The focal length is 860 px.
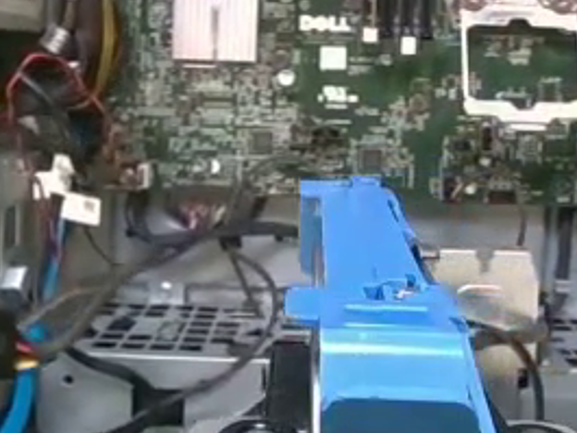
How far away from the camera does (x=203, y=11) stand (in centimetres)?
43.8

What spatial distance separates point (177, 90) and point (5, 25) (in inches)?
4.12

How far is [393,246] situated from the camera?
0.535ft

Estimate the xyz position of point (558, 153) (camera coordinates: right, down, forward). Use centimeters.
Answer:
(14.5, -3.4, 45.3)

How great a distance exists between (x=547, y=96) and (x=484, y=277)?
123 mm

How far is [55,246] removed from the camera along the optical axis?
406 millimetres

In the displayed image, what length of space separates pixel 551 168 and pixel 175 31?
0.21 metres

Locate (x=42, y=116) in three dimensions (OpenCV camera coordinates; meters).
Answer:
(-0.117, -0.048, 0.406)

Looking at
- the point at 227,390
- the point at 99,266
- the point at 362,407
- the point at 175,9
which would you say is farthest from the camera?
the point at 99,266

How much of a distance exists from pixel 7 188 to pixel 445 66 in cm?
22.8

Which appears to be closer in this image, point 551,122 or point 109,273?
point 551,122

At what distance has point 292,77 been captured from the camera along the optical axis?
44.4 centimetres

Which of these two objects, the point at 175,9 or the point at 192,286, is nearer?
the point at 175,9

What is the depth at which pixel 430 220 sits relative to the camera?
1.544 feet

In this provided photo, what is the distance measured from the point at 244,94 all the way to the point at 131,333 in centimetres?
13.5

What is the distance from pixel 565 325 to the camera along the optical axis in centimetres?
46.6

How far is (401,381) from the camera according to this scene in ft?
0.34

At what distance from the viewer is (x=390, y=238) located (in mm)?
168

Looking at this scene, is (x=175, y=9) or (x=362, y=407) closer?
(x=362, y=407)

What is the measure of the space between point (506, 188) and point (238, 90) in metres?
0.15

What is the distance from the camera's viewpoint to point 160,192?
46.8cm

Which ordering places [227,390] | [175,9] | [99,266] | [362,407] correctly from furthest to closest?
[99,266]
[175,9]
[227,390]
[362,407]

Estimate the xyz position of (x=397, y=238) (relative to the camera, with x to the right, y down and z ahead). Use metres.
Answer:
(0.021, 0.004, 0.168)
